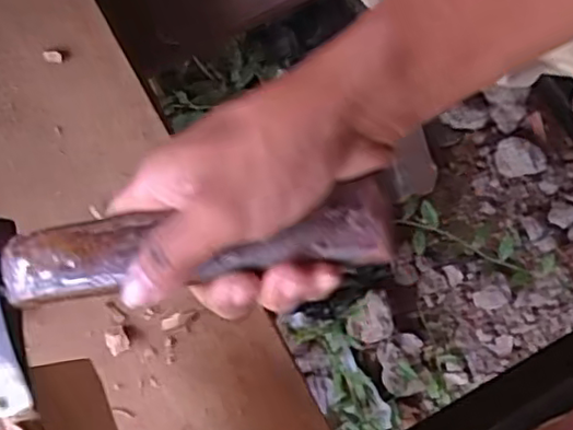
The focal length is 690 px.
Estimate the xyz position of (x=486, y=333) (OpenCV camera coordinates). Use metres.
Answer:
(0.404, 0.238, 1.463)

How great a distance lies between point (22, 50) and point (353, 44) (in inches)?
12.98

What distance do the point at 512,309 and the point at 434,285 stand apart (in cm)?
15.7

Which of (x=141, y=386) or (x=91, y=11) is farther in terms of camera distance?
(x=91, y=11)

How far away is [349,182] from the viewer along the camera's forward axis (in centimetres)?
29.7

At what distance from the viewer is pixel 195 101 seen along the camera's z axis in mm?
1435

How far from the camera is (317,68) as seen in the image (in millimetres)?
278

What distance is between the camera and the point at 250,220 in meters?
0.27

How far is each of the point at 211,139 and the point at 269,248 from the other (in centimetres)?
5.4

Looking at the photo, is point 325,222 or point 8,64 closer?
point 325,222

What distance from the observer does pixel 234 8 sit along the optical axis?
0.58 meters

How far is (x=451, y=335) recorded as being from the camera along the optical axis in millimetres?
1474

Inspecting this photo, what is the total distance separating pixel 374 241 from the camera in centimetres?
29.1

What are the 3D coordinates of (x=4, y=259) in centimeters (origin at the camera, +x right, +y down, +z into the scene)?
(-13.7, 2.2, 33.0)

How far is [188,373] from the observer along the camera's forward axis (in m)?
0.46

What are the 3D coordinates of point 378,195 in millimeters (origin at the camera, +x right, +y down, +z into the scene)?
(38, -8, 290)

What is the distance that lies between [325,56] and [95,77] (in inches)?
11.03

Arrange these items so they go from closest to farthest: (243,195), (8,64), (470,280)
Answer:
1. (243,195)
2. (8,64)
3. (470,280)

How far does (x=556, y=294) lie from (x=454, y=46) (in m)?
1.28

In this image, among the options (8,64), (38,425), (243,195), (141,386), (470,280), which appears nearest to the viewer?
(243,195)

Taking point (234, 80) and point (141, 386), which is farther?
point (234, 80)

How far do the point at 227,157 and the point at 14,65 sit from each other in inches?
12.01

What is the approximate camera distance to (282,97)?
0.905 feet
